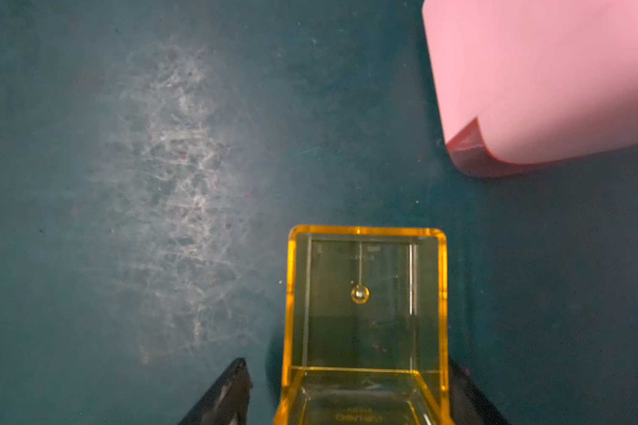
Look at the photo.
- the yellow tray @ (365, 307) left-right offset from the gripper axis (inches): 0.4 to the right
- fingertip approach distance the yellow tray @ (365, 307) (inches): 0.7
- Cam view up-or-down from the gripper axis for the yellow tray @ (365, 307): up
